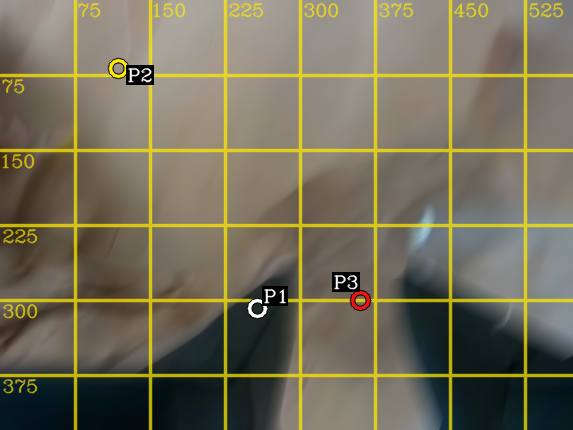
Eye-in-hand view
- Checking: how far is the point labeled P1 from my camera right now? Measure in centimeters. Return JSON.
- {"answer_cm": 7.9}
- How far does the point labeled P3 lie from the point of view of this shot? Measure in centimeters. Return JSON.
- {"answer_cm": 14.8}
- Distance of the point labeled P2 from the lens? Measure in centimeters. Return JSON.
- {"answer_cm": 15.4}
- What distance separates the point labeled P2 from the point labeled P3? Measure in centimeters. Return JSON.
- {"answer_cm": 13.0}
